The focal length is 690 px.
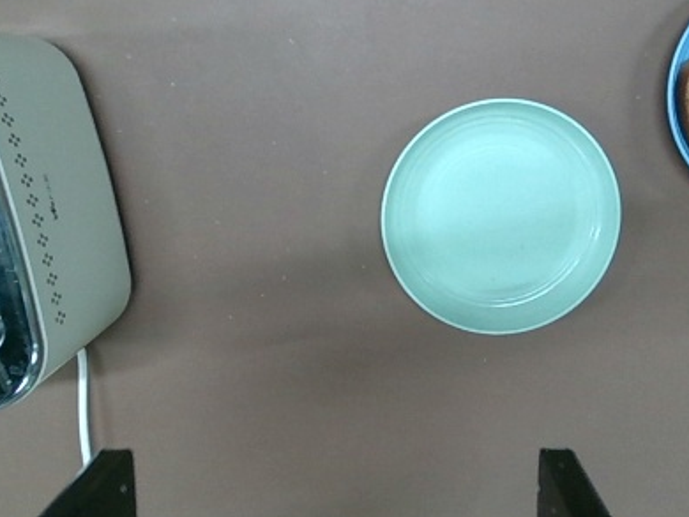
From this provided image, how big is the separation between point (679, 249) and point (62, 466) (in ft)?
1.932

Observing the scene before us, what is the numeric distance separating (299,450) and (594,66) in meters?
0.429

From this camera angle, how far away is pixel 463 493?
646mm

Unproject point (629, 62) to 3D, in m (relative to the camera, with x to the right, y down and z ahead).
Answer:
(0.240, -0.165, 0.551)

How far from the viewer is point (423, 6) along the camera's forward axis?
1.794ft

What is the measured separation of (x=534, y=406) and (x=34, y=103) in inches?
18.86

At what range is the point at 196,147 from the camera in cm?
58.2

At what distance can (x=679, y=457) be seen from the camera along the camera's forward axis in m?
0.630

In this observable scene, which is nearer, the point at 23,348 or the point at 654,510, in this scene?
the point at 23,348

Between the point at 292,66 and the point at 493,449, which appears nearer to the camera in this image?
the point at 292,66

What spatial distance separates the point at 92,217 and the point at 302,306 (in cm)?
18.9

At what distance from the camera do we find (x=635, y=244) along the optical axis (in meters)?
0.586

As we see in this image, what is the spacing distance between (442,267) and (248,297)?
17.2cm

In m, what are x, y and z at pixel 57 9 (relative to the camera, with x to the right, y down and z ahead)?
(-0.236, -0.206, 0.560)

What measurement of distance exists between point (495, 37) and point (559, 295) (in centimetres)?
22.6

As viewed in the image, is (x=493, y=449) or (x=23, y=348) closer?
(x=23, y=348)

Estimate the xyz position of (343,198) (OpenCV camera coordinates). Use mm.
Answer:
(0, -52, 587)

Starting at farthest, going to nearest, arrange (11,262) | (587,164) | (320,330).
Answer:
(320,330), (587,164), (11,262)

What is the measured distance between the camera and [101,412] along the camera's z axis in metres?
0.641

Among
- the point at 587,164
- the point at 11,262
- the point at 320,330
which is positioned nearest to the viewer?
the point at 11,262

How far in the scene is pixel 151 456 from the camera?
25.56 inches

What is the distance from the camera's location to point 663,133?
0.564m

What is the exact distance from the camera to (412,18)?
550mm
